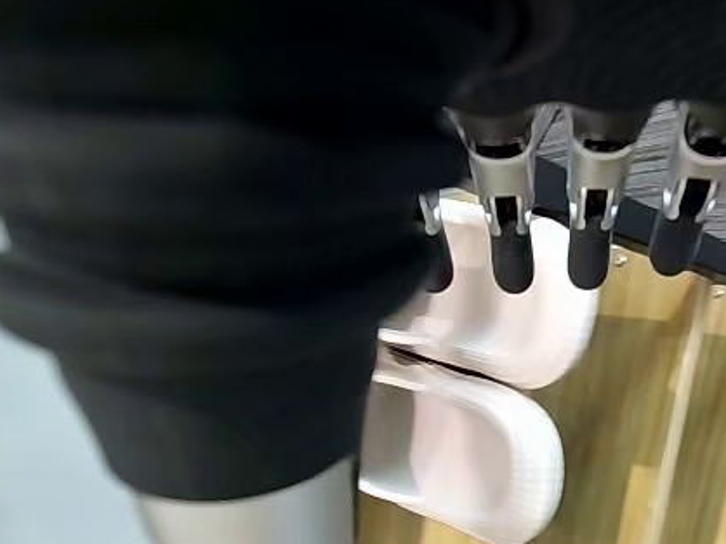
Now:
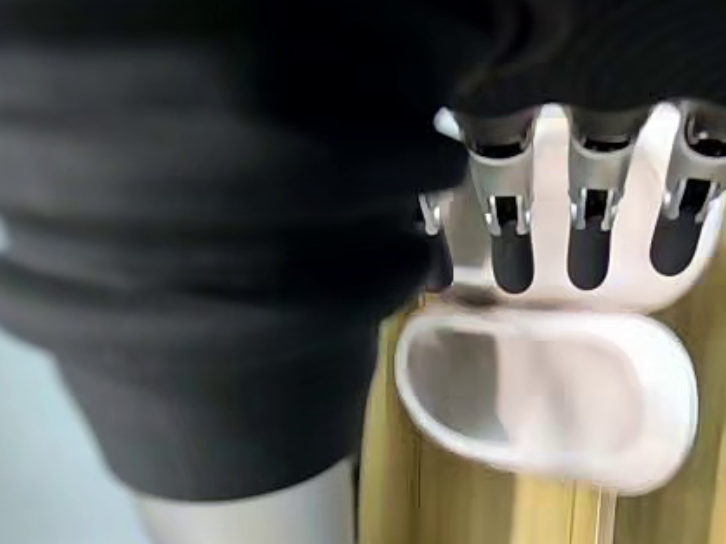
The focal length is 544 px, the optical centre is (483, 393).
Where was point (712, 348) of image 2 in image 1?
[627, 410]
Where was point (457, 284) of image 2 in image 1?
[379, 337]
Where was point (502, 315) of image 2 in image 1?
[420, 372]
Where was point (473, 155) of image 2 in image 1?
on the gripper
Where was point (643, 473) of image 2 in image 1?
[511, 533]
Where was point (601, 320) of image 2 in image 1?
[494, 390]
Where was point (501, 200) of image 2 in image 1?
on the gripper
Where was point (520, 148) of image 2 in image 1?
on the gripper
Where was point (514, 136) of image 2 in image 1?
on the gripper
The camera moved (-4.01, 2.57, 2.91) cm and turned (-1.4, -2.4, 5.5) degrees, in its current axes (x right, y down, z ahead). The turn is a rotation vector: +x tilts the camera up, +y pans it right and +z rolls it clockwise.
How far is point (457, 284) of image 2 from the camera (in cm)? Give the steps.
Match in image 1: (379, 337)
Lens distortion: small
Without the rotation = (379, 337) rotated by (1.4, 2.4, -5.5) degrees = (397, 333)
Shift in x = 397 - 457 = -60 px
Pixels from centre = 397 - 483 = -86 px
Depth = (focal length * move right - pixels from centre * move ahead) / shift = (544 * (-4.01) - (-86) * 2.91) / (-60) = (-2181.44 - (-250.26)) / (-60) = -1931.18 / (-60) = 32.2 cm
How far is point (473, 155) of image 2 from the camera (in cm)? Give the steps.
Match in image 1: it moves with the camera, so can't triangulate
Estimated depth ~ 11.7 cm
